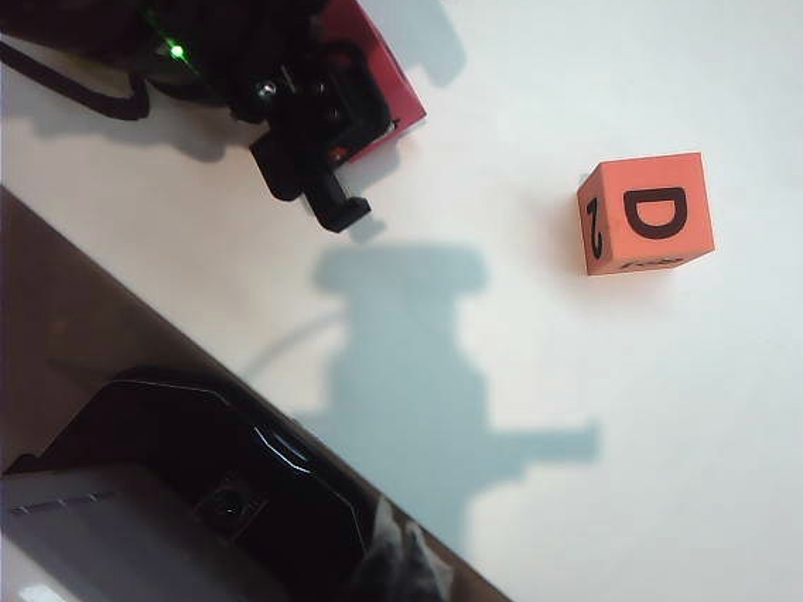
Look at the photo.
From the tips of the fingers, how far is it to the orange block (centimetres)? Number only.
25.6
